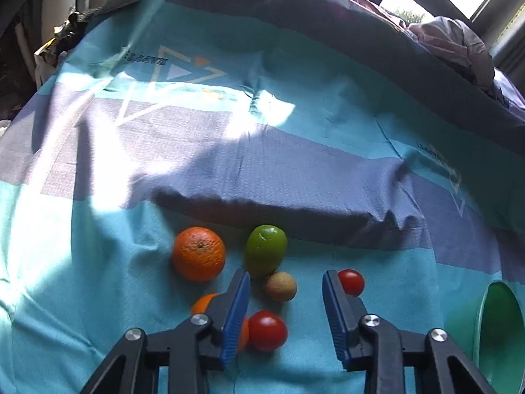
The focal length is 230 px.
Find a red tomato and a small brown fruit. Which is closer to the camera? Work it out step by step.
Red tomato: pixel (268, 330), depth ≈ 14.9 cm
Small brown fruit: pixel (281, 287), depth ≈ 17.3 cm
Depths: 14.9 < 17.3
Answer: red tomato
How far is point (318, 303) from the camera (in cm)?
19.8
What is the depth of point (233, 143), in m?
0.229
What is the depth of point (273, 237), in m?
0.181
